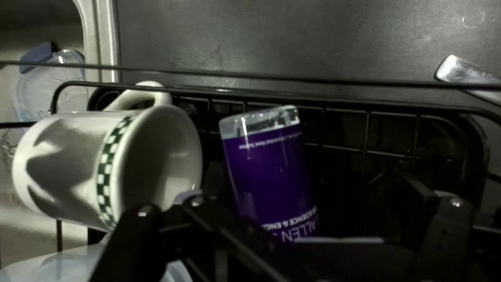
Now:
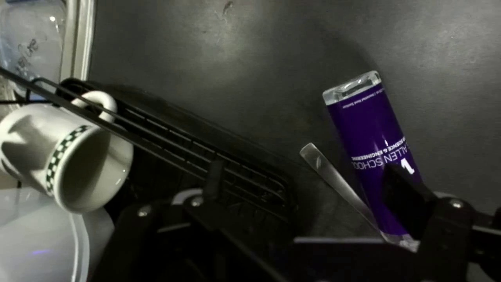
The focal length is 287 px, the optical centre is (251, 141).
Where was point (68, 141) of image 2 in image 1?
[121, 128]
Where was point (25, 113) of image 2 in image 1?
[54, 119]
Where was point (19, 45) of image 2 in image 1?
[39, 111]
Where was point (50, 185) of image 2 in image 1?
[104, 198]
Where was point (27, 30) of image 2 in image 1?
[45, 95]
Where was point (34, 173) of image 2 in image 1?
[78, 189]
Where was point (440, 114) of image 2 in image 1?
out of view
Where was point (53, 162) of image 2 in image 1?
[104, 161]
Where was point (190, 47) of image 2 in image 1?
[240, 13]
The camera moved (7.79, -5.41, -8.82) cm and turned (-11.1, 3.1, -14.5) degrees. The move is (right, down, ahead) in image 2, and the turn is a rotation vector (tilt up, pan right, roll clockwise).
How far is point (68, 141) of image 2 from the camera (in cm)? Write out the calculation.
Same point in image 1: (121, 128)
Lens distortion: small
Corrected for the turn = (121, 128) rotated by (11.1, -3.1, 14.5) degrees = (111, 34)
Disparity in y = 34 - 141 = -107 px
Pixels from centre = 34 - 141 = -107 px
Depth = (focal length * move down - pixels from centre * move ahead) / disparity = (287 * (-5.41) - (-107) * (-8.82)) / (-107) = (-1552.67 - 943.74) / (-107) = -2496.41 / (-107) = 23.3 cm
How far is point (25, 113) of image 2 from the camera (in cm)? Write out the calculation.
Same point in image 1: (54, 119)
Lens distortion: small
Corrected for the turn = (54, 119) rotated by (11.1, -3.1, 14.5) degrees = (39, 4)
Disparity in y = 4 - 113 = -109 px
Pixels from centre = 4 - 141 = -137 px
Depth = (focal length * move down - pixels from centre * move ahead) / disparity = (287 * (-5.41) - (-137) * (-8.82)) / (-109) = (-1552.67 - 1208.34) / (-109) = -2761.01 / (-109) = 25.3 cm
